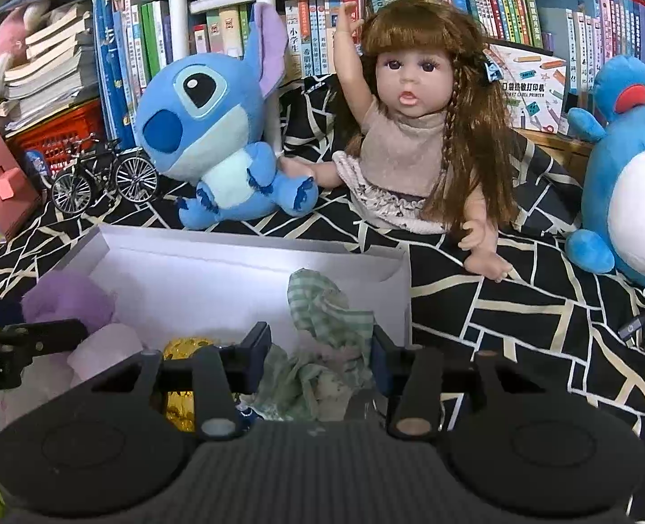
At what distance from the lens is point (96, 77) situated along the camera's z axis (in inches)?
13.20

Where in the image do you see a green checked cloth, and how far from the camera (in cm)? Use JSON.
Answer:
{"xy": [321, 314], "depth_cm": 15.1}

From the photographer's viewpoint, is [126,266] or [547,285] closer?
[547,285]

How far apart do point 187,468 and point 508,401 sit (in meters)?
0.069

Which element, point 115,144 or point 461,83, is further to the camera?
point 115,144

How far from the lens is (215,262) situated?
10.96 inches

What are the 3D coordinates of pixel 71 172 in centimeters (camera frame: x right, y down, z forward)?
(-35.7, -12.5, 36.6)

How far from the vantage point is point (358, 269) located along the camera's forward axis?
0.256 m

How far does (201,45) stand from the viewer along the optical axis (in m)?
0.333

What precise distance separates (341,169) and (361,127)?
5.4cm

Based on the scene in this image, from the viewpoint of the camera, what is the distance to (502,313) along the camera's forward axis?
0.237 metres

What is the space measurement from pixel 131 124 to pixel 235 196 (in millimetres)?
228

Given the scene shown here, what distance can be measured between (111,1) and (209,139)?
27.4 centimetres

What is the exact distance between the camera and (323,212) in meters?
0.350

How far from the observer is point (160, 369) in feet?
0.277

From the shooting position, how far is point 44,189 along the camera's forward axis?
0.404m

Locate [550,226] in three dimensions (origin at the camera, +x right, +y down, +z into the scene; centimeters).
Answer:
(24.6, -3.6, 29.9)

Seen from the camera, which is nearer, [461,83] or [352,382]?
[352,382]
